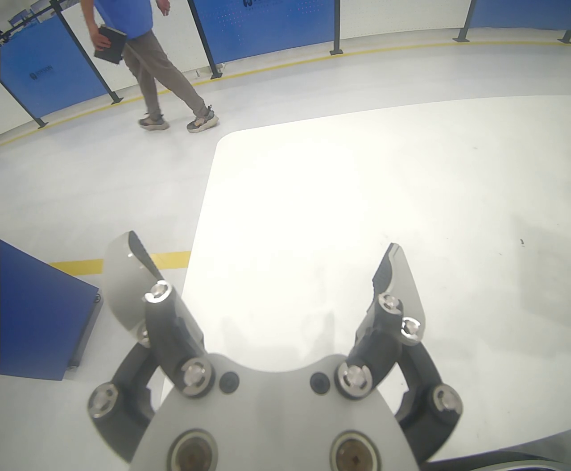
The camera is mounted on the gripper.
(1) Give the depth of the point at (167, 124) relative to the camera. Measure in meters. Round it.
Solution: approx. 2.16 m
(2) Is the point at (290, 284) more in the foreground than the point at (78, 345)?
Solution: yes
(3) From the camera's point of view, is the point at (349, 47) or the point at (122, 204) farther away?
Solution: the point at (349, 47)
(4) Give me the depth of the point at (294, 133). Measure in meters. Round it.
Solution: approx. 0.49 m
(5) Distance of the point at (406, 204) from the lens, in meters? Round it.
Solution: approx. 0.33 m
